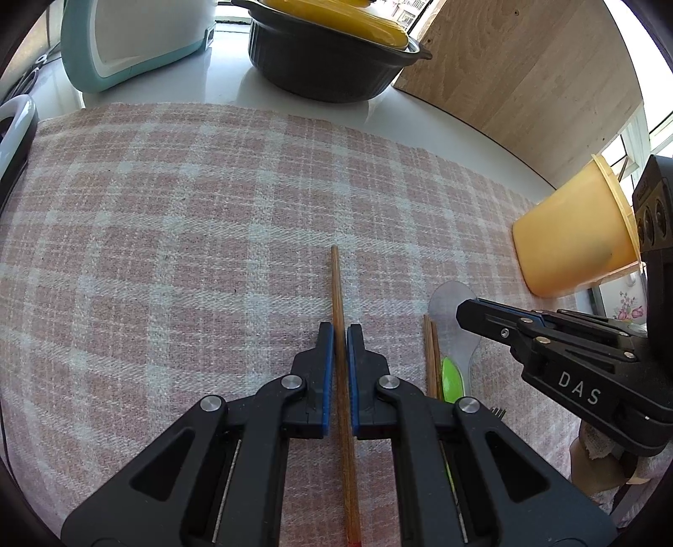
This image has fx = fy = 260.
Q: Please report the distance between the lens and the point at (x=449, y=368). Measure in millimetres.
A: Depth: 145 mm.
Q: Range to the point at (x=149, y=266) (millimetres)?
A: Roughly 104 mm from the viewpoint.
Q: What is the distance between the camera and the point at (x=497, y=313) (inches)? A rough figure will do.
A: About 5 in from the camera.
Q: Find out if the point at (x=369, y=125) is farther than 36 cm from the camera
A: No.
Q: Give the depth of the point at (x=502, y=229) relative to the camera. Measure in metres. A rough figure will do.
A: The point at (x=502, y=229) sits about 0.23 m away.
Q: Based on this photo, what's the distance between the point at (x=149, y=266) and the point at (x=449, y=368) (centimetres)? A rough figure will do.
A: Just about 18 cm.
